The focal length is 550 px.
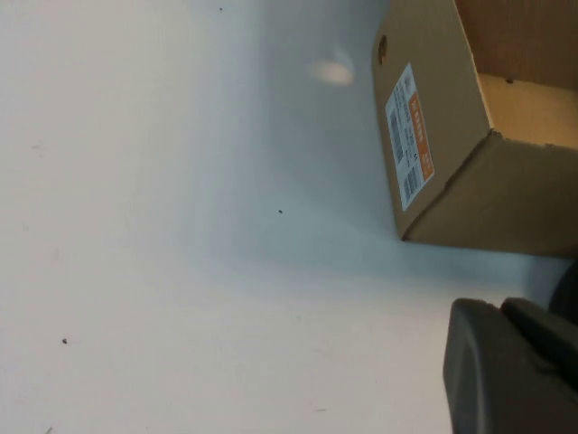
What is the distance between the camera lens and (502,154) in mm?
326

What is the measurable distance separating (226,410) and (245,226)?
0.128 metres

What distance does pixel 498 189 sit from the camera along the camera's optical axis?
0.359m

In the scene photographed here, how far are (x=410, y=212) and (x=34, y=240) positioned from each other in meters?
0.255

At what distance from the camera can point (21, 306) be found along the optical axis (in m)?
0.327

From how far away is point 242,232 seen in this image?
1.276 feet

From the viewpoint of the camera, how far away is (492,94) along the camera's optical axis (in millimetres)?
537

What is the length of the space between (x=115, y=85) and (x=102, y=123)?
0.040 metres

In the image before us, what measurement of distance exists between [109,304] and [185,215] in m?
0.082

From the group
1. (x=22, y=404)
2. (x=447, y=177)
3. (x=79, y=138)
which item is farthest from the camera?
(x=79, y=138)

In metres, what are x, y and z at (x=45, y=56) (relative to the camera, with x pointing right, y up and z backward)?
(-0.186, 0.134, -0.428)

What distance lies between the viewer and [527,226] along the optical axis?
0.402 metres

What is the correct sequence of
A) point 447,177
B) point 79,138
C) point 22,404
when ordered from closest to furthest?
point 22,404 → point 447,177 → point 79,138

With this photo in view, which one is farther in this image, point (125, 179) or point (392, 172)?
point (392, 172)

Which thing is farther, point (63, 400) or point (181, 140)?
point (181, 140)

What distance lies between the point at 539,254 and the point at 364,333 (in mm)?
173

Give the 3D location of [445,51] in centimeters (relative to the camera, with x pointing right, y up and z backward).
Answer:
(10.9, 12.1, -37.6)

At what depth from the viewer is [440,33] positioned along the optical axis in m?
0.387

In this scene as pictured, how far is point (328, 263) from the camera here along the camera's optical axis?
1.290ft

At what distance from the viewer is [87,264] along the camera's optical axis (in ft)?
1.147

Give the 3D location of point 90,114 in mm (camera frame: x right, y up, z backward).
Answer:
(-145, 85, -411)

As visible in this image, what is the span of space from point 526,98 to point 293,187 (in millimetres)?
282

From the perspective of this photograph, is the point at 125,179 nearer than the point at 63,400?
No
